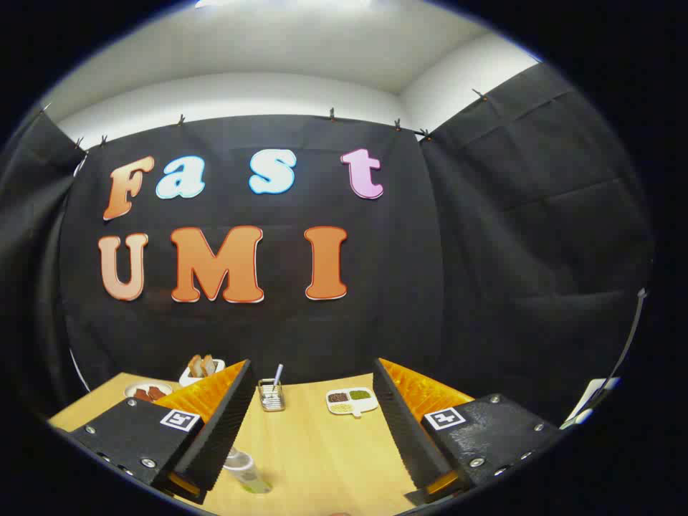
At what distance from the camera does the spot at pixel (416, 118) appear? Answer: Approximately 138.8 centimetres
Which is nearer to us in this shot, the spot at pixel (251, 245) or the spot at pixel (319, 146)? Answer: The spot at pixel (251, 245)
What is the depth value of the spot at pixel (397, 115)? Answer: Approximately 134.7 centimetres
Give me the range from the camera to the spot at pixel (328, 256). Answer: Approximately 89.0 centimetres
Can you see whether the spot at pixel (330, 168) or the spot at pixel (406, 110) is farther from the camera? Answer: The spot at pixel (406, 110)
